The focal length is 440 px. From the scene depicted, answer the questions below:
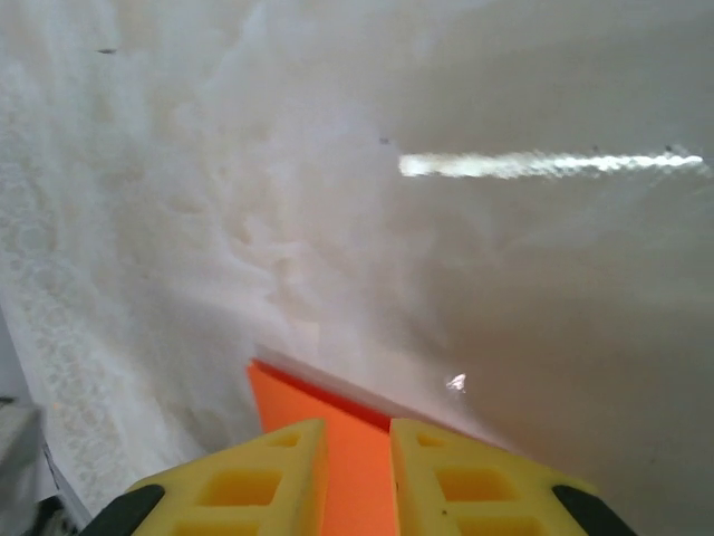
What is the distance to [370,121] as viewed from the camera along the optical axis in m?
0.093

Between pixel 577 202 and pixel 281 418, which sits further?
pixel 281 418

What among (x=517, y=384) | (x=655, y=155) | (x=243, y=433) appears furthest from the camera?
(x=243, y=433)

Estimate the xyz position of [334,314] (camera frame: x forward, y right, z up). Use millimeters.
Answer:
(117, -6, -11)

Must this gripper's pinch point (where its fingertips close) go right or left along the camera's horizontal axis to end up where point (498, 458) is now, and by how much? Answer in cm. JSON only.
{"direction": "right", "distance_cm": 2.2}

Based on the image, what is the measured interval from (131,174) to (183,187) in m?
0.041

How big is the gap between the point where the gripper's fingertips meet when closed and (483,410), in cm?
2.7

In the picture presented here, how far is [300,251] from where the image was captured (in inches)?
4.69

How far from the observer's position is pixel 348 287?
0.111 m

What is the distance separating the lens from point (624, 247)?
6.8 cm

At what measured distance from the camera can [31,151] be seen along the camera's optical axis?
256 mm

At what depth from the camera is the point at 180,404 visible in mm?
208

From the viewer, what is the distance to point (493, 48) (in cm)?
7.2

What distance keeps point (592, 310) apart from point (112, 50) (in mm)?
178

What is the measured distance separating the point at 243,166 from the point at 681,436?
11.6 centimetres

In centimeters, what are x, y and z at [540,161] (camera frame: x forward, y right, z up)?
(7.3, 3.0, 1.9)

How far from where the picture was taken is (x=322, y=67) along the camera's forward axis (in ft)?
0.318

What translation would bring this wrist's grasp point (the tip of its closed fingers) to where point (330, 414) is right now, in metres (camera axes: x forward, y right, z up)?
(0.033, -0.008, -0.005)

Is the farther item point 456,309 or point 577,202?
point 456,309

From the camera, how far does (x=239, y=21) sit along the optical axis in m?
0.111

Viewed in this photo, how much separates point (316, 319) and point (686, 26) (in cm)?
9.7

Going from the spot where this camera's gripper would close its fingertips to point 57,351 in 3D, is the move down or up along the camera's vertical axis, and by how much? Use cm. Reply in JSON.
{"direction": "down", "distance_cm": 3.0}

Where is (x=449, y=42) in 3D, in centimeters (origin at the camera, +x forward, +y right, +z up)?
(7.7, 1.6, 4.1)

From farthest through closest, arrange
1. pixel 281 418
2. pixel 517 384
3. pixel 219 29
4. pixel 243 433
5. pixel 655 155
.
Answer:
pixel 243 433
pixel 281 418
pixel 219 29
pixel 517 384
pixel 655 155

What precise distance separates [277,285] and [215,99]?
56 mm

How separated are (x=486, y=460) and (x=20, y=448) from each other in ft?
0.401
